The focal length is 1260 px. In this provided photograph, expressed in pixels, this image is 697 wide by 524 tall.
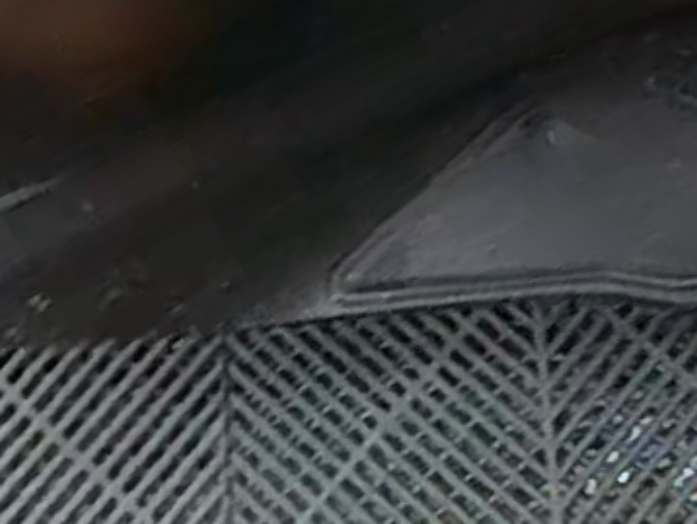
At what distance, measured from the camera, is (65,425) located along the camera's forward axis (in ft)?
2.71

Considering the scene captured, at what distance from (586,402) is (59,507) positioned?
0.33 m

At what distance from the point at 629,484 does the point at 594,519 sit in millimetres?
30

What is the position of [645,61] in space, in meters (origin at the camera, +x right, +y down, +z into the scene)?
(0.120, -0.081, 0.500)

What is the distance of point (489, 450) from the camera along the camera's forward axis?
776 millimetres

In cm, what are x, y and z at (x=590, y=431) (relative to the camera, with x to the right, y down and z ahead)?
(14.9, 10.4, 77.2)

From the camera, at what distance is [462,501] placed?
0.77 metres

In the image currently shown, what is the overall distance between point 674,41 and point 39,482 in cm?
50.8

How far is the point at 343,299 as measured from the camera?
45.2cm

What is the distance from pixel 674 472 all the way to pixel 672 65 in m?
0.34

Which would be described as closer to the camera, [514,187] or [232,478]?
[514,187]

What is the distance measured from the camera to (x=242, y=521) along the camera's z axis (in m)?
0.79

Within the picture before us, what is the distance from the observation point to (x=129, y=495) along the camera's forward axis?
0.80 metres

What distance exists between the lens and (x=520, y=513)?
0.77 metres

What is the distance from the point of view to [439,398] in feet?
2.58

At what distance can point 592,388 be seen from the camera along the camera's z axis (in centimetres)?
77.5

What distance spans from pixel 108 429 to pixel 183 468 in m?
0.06

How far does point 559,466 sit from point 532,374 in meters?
0.06

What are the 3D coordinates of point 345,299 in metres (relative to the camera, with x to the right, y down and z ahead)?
(-0.001, 0.013, 0.452)
